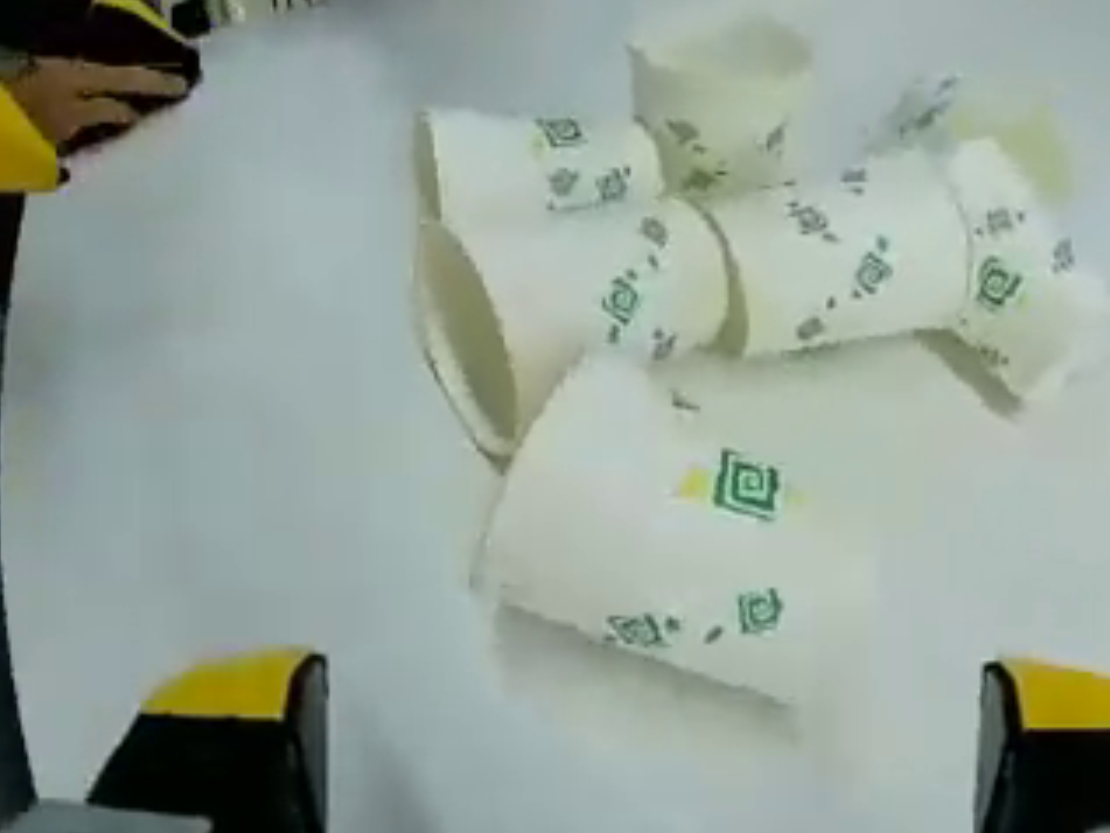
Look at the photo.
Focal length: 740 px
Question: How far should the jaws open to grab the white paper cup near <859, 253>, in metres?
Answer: About 0.054 m.

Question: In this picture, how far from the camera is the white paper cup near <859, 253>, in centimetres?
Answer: About 23.7 cm.

